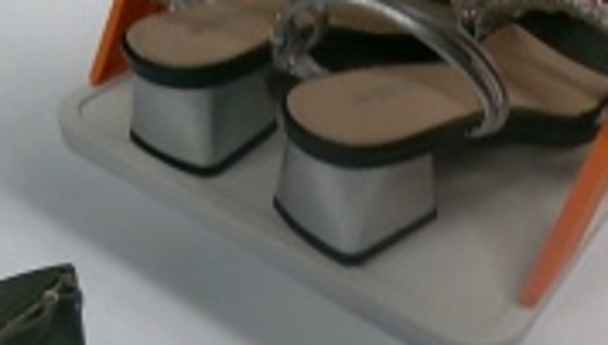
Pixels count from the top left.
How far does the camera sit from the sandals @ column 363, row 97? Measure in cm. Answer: 27.5 cm.
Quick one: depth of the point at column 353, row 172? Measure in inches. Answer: Approximately 10.2 in.
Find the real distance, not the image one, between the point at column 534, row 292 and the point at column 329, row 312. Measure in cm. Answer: 7.6 cm
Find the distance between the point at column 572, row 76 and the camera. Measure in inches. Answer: It's roughly 14.2 in from the lens.
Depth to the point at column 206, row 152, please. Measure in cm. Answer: Depth: 32.1 cm.
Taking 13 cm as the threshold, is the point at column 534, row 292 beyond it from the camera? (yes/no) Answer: yes
